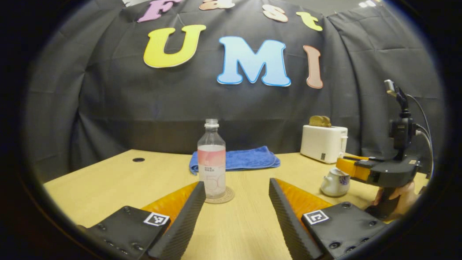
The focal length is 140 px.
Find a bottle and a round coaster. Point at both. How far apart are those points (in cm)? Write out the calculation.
Bottle: at (212, 143), depth ≈ 29.2 cm
Round coaster: at (227, 197), depth ≈ 30.2 cm
Offset across the image ≈ 16.3 cm
Depth offset = 30.2 - 29.2 = 1.0 cm
Distance = √(offset across the image² + depth offset²) = √(16.3² + 1.0²) = 16.3 cm
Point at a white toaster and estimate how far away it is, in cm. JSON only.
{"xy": [323, 139], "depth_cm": 51.1}
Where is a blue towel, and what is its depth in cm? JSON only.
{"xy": [257, 158], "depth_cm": 55.1}
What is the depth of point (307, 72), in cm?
70.7
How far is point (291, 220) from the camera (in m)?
0.07
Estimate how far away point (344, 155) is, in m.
0.47
